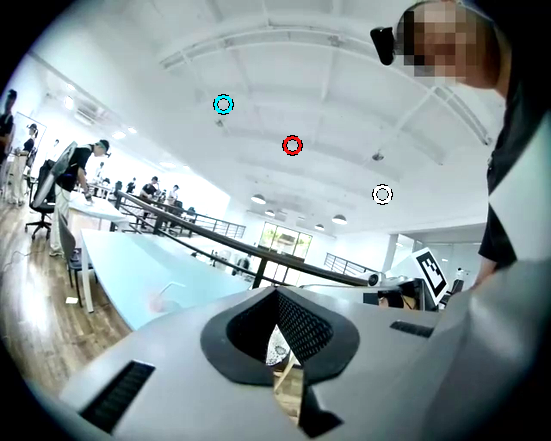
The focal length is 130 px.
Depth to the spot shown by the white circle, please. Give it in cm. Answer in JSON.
{"answer_cm": 366}
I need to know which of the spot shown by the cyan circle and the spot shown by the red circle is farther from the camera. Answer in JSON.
{"answer": "spot shown by the red circle"}
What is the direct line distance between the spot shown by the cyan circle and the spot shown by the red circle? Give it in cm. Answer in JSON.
{"answer_cm": 209}
